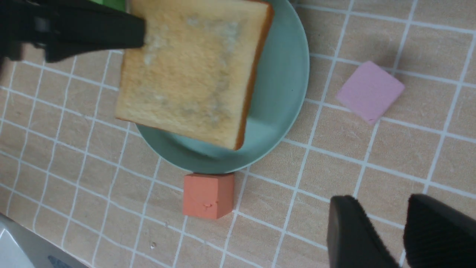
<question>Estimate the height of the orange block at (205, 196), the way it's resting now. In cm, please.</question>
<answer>It's 3.5 centimeters tall.</answer>
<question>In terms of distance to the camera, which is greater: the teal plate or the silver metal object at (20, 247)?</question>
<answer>The silver metal object is farther.</answer>
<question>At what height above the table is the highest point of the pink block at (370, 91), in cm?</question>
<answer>It reaches 3.4 centimeters.</answer>
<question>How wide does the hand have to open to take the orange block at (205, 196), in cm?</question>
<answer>About 4.6 centimeters.</answer>
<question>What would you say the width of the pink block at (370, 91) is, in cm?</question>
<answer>3.5 centimeters wide.</answer>
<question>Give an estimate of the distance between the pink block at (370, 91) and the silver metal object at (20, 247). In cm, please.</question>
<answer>Best guess: 44.6 centimeters.</answer>
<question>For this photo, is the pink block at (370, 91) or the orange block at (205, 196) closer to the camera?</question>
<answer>It's the pink block.</answer>
